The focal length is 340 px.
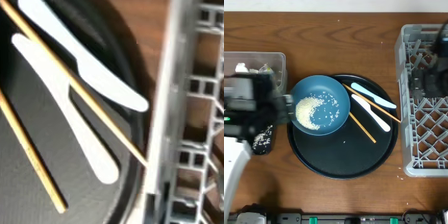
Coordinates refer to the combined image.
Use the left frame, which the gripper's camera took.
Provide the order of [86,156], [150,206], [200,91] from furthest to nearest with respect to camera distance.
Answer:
[86,156] > [200,91] > [150,206]

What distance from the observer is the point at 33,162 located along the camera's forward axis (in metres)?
0.36

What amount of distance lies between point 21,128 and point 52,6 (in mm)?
127

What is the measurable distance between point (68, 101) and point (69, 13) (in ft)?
0.29

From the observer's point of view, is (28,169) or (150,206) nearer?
(150,206)

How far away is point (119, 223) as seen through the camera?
1.074 ft

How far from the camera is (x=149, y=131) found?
0.33 m

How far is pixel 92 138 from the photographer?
0.34 metres

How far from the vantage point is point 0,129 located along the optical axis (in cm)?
37.2

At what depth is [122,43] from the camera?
33.6 cm

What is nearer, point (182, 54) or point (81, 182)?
point (182, 54)

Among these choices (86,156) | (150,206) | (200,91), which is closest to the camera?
(150,206)

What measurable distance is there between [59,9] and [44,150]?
14.2 cm

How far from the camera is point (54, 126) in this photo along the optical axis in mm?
355

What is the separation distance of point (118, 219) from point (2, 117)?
0.16 metres

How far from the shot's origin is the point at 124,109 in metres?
0.33

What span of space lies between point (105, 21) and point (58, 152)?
0.14m

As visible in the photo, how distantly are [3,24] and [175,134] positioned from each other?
0.712 feet

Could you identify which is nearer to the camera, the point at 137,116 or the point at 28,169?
the point at 137,116

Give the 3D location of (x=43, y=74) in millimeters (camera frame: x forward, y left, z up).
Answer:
(352, 67, 38)

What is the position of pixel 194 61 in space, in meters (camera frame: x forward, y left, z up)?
(0.315, -0.079, 0.048)

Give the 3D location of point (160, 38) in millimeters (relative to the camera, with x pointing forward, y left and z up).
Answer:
(326, -48, 73)

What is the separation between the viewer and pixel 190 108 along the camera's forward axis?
320 mm
